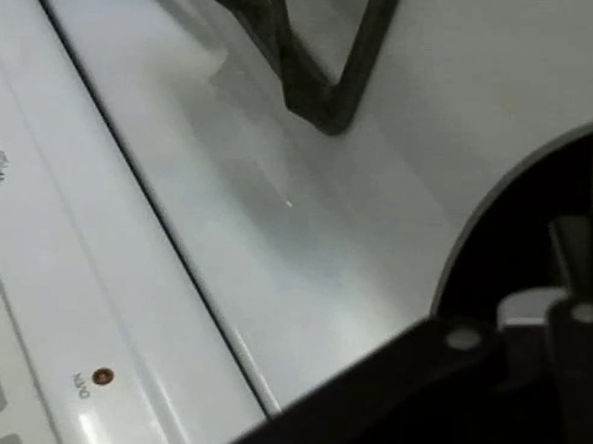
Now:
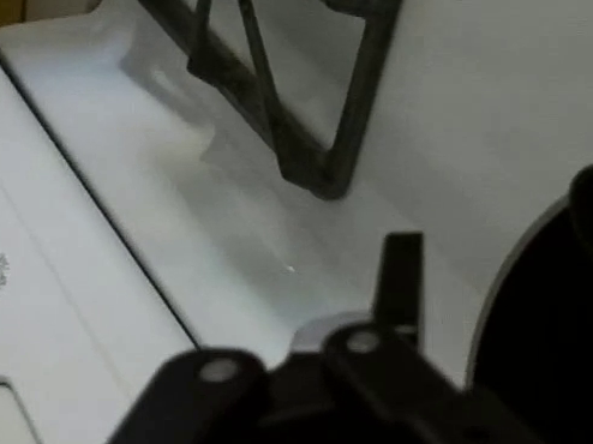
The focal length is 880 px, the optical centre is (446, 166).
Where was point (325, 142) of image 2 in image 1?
[333, 76]
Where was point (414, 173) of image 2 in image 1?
[415, 116]
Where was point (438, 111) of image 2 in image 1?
[444, 56]
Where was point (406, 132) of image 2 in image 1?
[411, 75]
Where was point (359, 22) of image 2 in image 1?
out of view
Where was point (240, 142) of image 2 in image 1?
[250, 68]
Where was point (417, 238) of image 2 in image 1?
moved
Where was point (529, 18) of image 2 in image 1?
out of view
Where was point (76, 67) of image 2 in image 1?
out of view
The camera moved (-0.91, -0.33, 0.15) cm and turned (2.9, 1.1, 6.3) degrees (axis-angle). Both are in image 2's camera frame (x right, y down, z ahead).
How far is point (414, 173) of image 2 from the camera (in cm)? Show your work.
Same point in image 1: (415, 116)
Lens distortion: small
Corrected for the turn = (415, 116) rotated by (-2.9, -1.1, -6.3) degrees = (395, 165)
Shift in x = 395 − 414 = -19 px
Pixels from centre = 395 − 446 = -51 px
Depth = (focal length × move right − pixels from centre × move ahead) / shift = (880 × (-0.91) − (-51) × 0.15) / (-19) = (-800.8 − (-7.65)) / (-19) = -793.15 / (-19) = 41.7 cm
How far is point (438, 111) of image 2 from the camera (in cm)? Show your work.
Same point in image 1: (444, 56)
Lens distortion: small
Corrected for the turn = (444, 56) rotated by (-2.9, -1.1, -6.3) degrees = (418, 103)
Shift in x = 418 − 438 = -20 px
Pixels from centre = 418 − 446 = -28 px
Depth = (focal length × move right − pixels from centre × move ahead) / shift = (880 × (-0.91) − (-28) × 0.15) / (-20) = (-800.8 − (-4.2)) / (-20) = -796.6 / (-20) = 39.8 cm
